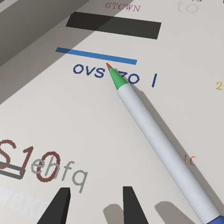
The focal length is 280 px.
Q1. The pen relative to the end effector axis, up/down, as seen from the wrist camera?
A1. 0.8cm up

Q2. Right or left: which way to slide the gripper toward the pen?
A2. Right

Q3. how much further forward from the fingertips to the pen
A3. About 1.6cm

